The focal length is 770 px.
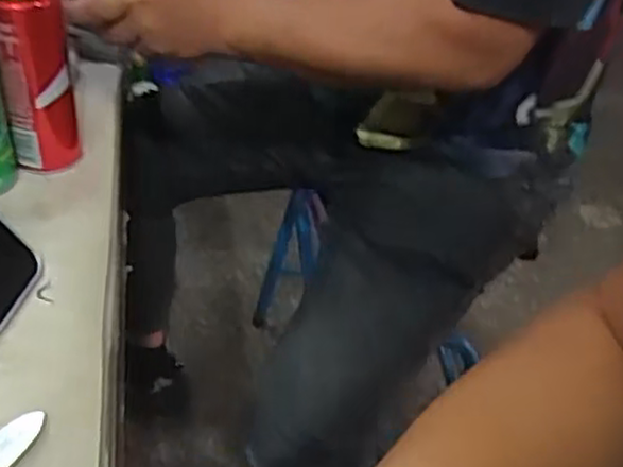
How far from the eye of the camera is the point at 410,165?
0.813 meters

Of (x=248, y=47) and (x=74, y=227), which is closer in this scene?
(x=74, y=227)

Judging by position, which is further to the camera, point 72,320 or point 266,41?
point 266,41

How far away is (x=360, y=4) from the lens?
0.688 m

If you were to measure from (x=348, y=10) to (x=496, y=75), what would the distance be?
0.138m

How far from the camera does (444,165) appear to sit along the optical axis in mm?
808

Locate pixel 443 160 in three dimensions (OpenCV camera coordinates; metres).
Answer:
(0.133, -0.072, 0.811)

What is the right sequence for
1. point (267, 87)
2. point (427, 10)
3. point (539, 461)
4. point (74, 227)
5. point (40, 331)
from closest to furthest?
point (539, 461)
point (40, 331)
point (74, 227)
point (427, 10)
point (267, 87)

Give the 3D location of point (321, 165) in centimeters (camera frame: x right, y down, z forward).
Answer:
(1.0, -8.0, 94.3)

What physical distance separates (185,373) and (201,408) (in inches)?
2.65

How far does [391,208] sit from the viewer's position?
0.785 metres

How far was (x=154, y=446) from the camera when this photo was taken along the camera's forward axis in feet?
4.014

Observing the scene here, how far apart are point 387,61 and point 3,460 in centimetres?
44.4

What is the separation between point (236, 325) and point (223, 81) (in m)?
0.600

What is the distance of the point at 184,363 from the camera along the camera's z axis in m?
1.266

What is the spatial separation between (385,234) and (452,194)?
0.080 m

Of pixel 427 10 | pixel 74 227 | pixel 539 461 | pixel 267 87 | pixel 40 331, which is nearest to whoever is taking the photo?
pixel 539 461

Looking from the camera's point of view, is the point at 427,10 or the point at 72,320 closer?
the point at 72,320

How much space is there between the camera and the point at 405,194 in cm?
79.1

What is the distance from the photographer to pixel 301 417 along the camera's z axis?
2.300 feet

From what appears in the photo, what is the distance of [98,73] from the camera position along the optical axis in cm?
75.7

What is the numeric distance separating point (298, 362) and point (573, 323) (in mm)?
363

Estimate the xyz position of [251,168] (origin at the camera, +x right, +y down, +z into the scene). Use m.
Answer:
(-0.078, -0.081, 0.988)
